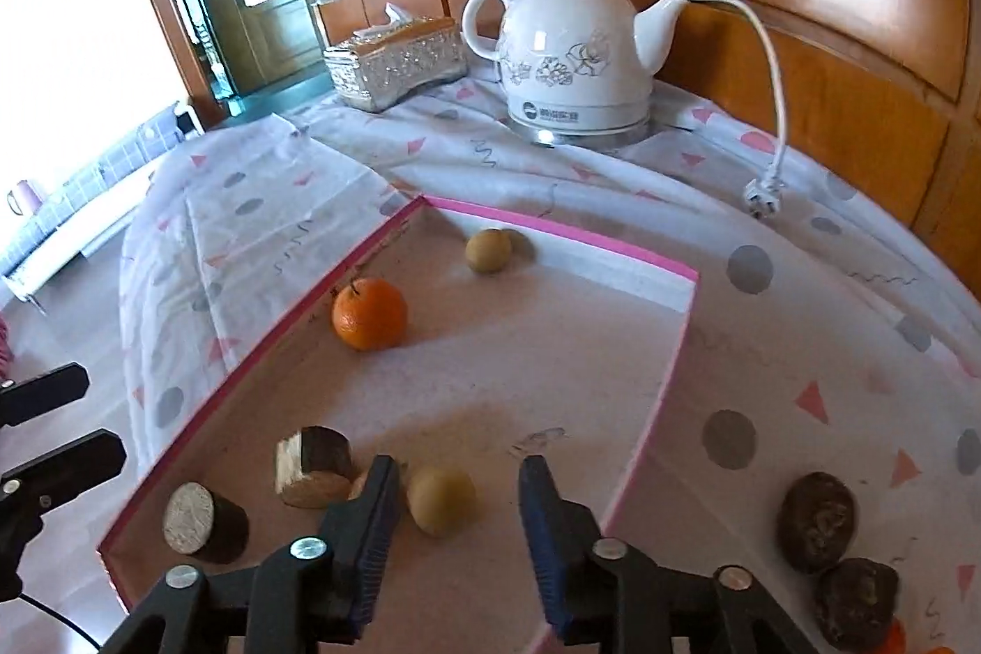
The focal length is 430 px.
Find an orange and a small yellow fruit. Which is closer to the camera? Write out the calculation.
Orange: at (368, 311), depth ≈ 21.2 cm
Small yellow fruit: at (488, 248), depth ≈ 24.7 cm
Compare the depths: 21.2 < 24.7
Answer: orange
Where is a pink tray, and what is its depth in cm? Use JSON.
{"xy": [550, 355], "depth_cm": 21.5}
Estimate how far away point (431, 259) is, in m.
0.274
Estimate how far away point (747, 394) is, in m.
0.184
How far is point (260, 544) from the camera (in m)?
0.174
